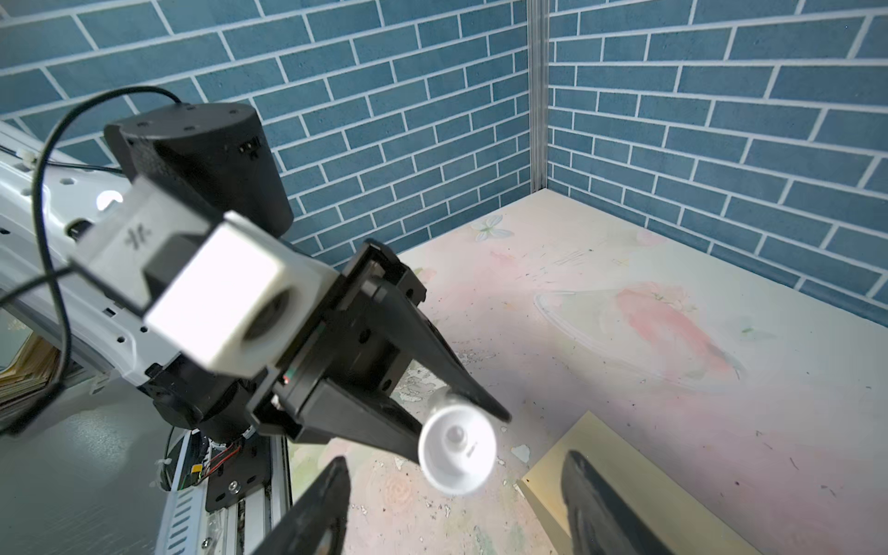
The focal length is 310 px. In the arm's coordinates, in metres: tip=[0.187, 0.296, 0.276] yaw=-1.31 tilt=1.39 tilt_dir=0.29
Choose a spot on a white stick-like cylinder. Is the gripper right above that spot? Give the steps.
White stick-like cylinder: at (458, 438)
Where the gripper would land: (457, 498)
Gap right in the picture ≈ 0.001 m
Gap up in the picture ≈ 0.017 m
Picture right, in the arm's axes = (cos(yaw), sin(yaw)) = (cos(-1.31), sin(-1.31)) = (0.258, -0.966)
Picture up, in the arm's axes = (-sin(yaw), cos(yaw)) = (0.966, 0.258)
Move = gap right * picture right + gap up * picture up = 0.001 * (0.258, -0.966) + 0.017 * (0.966, 0.258) = (0.017, 0.003) m
Goal = tip + move = (0.187, 0.296) + (0.017, 0.003) = (0.204, 0.299) m
Length of the move = sqrt(0.017^2 + 0.003^2) = 0.017 m
Lined up (within 0.02 m)? 0.017 < 0.02, so yes
